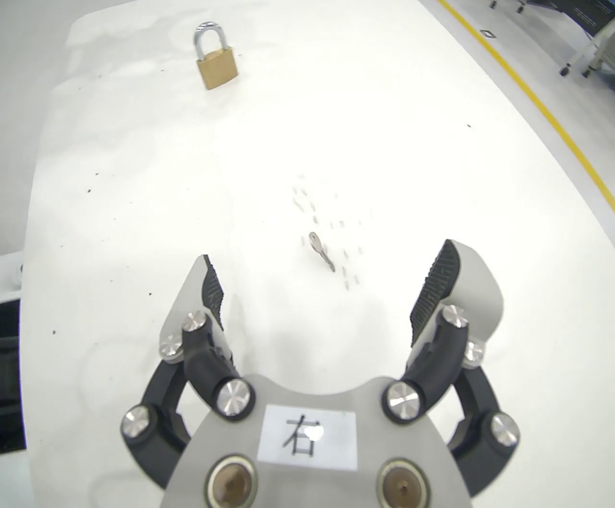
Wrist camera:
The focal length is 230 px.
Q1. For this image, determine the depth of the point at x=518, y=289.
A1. About 19.7 cm

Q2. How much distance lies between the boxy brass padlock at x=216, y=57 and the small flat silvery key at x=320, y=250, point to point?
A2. About 25.4 cm

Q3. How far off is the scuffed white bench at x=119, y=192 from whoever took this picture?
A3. About 22.2 cm

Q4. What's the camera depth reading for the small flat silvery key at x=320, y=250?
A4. About 20.1 cm

